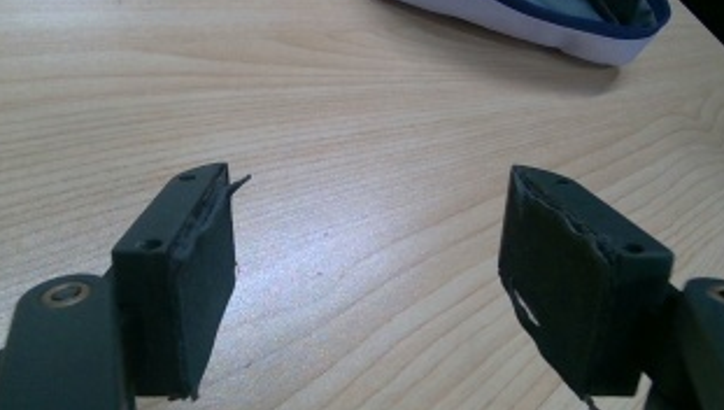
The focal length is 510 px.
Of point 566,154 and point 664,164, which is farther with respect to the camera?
point 664,164

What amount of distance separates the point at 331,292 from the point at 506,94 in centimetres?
17.2

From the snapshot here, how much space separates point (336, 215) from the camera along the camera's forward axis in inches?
7.24

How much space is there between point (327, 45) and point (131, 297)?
0.606 ft

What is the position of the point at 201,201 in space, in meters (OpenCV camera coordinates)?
(-0.029, -0.001, 0.089)

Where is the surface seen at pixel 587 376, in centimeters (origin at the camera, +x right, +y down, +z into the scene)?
(3.5, 2.7, 8.1)

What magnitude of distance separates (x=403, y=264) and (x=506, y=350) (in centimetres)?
4.9

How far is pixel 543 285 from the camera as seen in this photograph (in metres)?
0.09

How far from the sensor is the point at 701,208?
0.32 meters

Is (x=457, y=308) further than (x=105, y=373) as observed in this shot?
Yes

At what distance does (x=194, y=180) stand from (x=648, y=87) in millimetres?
378

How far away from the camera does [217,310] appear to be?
0.305 feet

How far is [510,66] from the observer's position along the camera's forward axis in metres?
0.30

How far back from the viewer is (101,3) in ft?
0.61

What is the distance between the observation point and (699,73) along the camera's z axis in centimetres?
44.0

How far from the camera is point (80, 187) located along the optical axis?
0.14 meters

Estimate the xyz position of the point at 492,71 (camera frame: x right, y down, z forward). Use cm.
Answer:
(7.3, -7.5, 28.9)

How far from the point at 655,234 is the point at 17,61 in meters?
0.30

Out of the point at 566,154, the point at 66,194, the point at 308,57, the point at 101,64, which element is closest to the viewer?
the point at 66,194

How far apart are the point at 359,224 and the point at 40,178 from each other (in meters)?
0.10

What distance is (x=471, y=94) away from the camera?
0.27 m

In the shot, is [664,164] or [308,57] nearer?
[308,57]

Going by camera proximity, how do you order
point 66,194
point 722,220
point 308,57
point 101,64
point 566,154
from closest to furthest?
point 66,194 < point 101,64 < point 308,57 < point 566,154 < point 722,220
